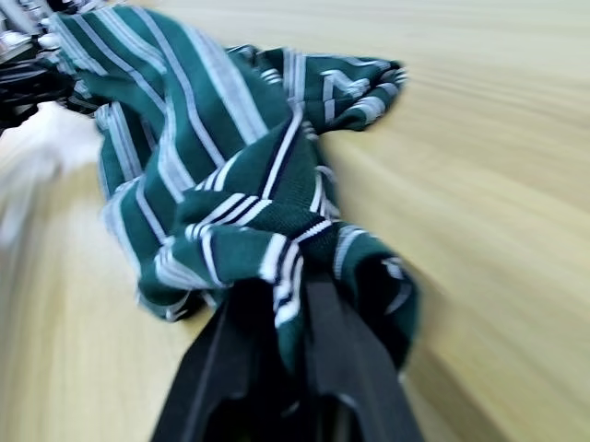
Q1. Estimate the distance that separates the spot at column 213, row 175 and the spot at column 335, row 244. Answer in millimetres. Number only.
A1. 55

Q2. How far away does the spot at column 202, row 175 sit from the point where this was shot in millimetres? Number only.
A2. 123

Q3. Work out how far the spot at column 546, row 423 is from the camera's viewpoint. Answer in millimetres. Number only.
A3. 69

